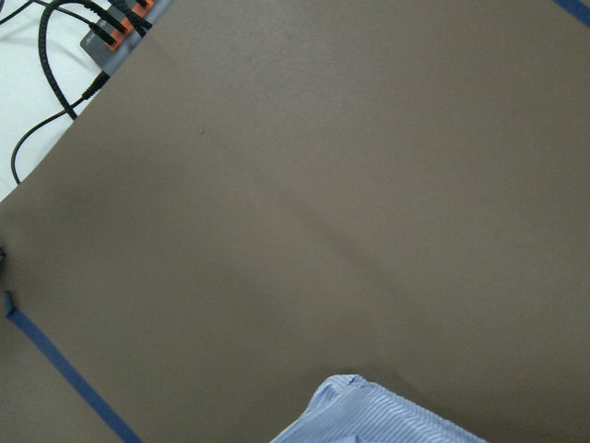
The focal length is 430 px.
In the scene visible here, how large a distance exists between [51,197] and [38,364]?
0.389 ft

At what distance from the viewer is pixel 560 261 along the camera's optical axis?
0.831ft

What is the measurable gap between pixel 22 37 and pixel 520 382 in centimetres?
53.1

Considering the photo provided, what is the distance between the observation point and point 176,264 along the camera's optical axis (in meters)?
0.291

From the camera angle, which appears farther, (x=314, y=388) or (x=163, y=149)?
(x=163, y=149)

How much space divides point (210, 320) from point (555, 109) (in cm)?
25.6

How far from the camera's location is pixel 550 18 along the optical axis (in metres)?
0.265

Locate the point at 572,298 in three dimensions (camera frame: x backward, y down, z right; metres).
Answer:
(-0.251, 0.046, 0.163)

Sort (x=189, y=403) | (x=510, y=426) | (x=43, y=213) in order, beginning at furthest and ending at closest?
(x=43, y=213)
(x=189, y=403)
(x=510, y=426)

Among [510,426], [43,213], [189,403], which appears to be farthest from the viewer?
[43,213]

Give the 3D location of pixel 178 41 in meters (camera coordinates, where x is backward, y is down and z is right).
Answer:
(-0.300, -0.125, -0.083)

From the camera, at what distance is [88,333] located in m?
0.297

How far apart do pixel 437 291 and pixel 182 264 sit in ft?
0.548

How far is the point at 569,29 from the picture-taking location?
0.263 metres

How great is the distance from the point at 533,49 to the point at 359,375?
0.757 ft

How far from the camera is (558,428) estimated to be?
0.815 feet

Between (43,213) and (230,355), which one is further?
(43,213)

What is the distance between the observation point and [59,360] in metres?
0.300

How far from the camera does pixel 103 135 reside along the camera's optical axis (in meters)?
0.304

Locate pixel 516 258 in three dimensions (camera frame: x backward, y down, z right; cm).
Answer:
(-25.7, 2.3, 13.3)

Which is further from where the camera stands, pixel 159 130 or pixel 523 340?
pixel 159 130

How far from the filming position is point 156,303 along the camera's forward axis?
0.291m

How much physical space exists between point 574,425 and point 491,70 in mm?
218
